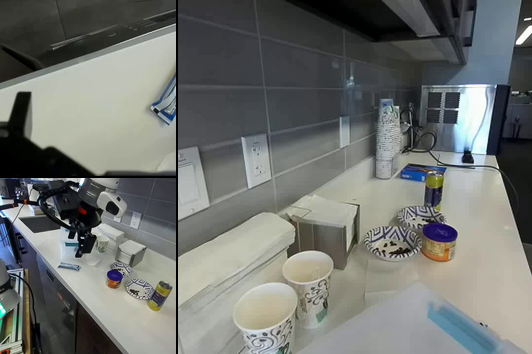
What's the z-distance of the spot at 56,101 from the camera? -> 46.3 cm
Which is nearer to the camera, would you say: the spot at 6,95 or the spot at 102,162? -> the spot at 6,95
How far does the spot at 137,112 lie from the point of view of this shot? -> 52.2 cm
Not the pixel distance, the real one: how far is the spot at 116,55 from the spot at 175,30? -> 11.5 cm
Can you tell me which is farther away, the spot at 116,55 or the spot at 125,12? -> the spot at 125,12
depth of the spot at 175,30 -> 52.3 cm
Find the real distance, not the image one, between the spot at 137,112 and the spot at 56,101. -> 14.1 cm
